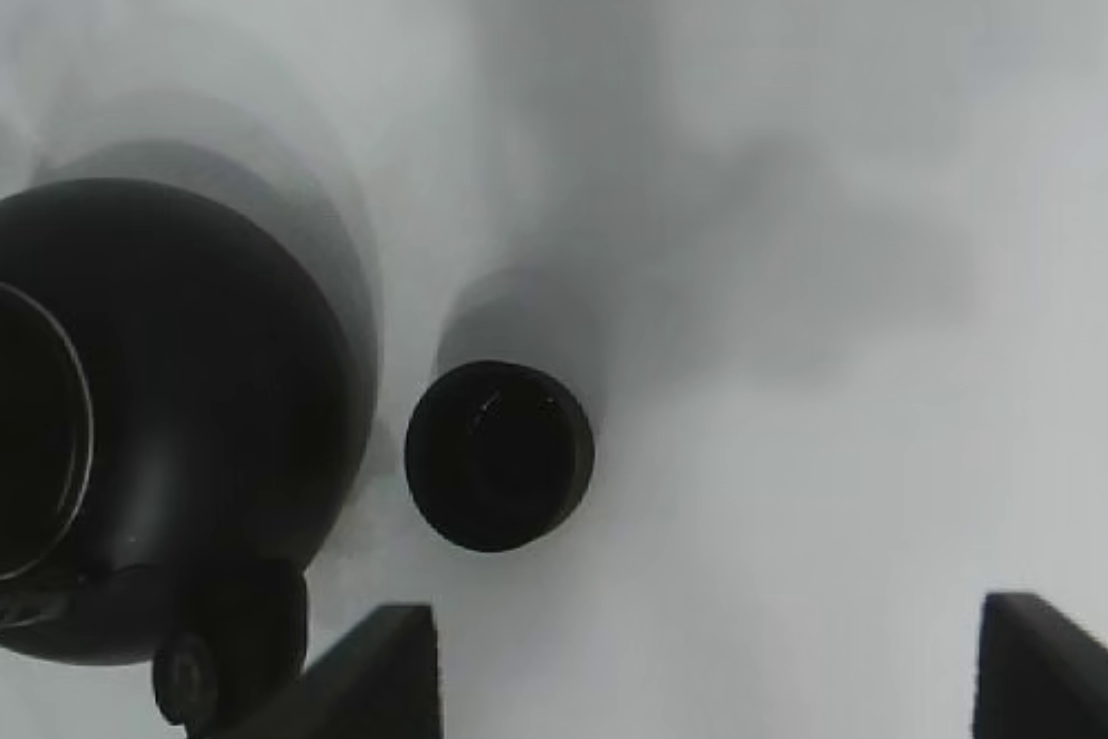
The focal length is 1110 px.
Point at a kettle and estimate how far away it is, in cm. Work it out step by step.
Position in the image: (174, 400)
Edges: (170, 187), (170, 720)
Size in pixels = 720 - 187 = 533 px
Real size ~ 13.6 cm
Distance from the camera = focal length * real size / size in pixels = 1110 * 13.6 / 533 = 28.3 cm
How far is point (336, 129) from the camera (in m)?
0.34
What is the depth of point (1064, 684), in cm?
9.5
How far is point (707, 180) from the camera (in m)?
0.30
